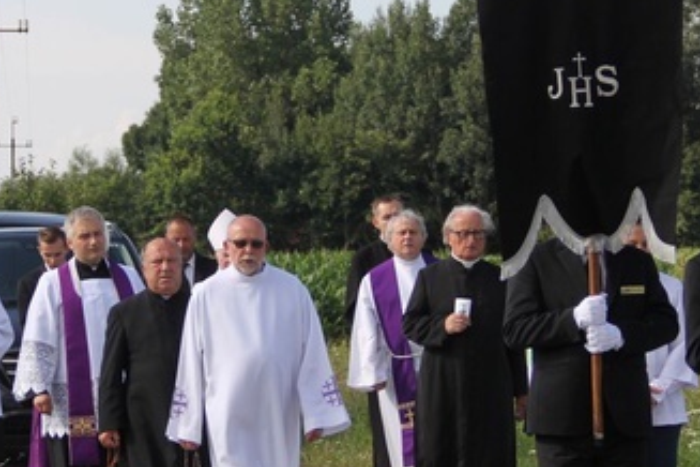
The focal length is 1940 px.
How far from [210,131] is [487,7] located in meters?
68.9

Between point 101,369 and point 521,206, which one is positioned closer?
point 521,206

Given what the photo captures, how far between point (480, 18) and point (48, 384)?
4426mm

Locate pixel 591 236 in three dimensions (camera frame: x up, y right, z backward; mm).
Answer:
(-15, 1039, -8391)

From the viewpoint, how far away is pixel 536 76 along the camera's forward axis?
849 centimetres

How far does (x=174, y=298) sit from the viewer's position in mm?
11086

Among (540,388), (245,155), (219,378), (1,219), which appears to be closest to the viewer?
(540,388)

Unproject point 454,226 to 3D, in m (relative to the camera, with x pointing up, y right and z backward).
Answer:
(0.05, 0.66, -12.22)

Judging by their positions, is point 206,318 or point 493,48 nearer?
point 493,48

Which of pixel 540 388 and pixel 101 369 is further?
pixel 101 369

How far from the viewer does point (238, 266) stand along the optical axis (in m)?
10.5

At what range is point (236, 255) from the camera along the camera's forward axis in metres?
10.5

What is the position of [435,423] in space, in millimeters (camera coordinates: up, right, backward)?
(-1201, 543, -12296)

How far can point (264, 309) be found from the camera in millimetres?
10475

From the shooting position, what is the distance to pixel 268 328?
34.3ft

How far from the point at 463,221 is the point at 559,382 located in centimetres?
389

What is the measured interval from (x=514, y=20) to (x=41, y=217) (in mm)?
10964

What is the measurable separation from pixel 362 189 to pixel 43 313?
65958 millimetres

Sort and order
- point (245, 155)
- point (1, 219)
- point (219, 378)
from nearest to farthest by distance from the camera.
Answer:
point (219, 378) → point (1, 219) → point (245, 155)

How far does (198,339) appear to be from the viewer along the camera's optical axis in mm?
10489

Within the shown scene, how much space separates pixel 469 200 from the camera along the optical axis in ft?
247

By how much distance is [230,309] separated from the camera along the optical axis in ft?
34.3

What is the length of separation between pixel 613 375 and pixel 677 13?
1.57 meters
